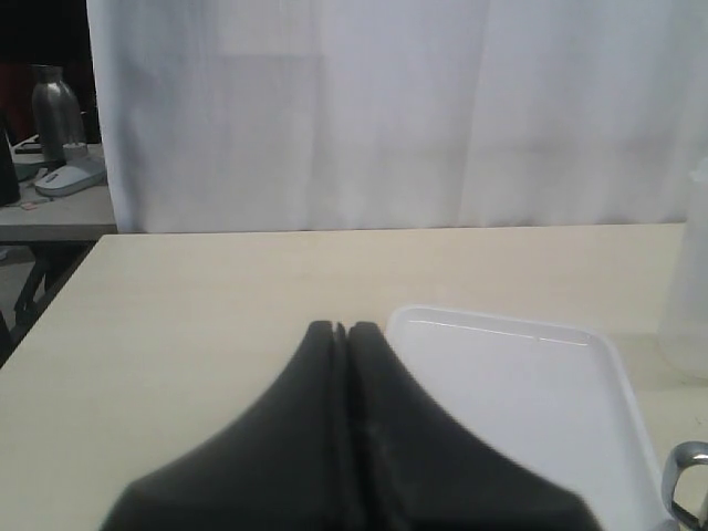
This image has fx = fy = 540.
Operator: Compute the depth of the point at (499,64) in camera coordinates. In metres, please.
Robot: 0.628 metres
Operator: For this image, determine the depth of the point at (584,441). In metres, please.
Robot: 0.392 metres
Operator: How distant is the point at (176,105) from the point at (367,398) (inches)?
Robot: 23.8 inches
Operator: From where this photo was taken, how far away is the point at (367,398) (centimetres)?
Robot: 8.4 centimetres
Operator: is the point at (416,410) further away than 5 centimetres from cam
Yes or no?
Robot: Yes
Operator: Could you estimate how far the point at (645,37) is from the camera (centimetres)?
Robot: 62.5 centimetres
